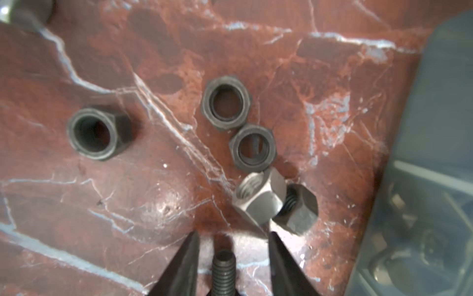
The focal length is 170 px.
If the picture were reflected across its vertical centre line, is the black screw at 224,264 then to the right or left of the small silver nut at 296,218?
Right

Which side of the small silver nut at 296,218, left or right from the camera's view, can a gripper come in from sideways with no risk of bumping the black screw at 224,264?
Right

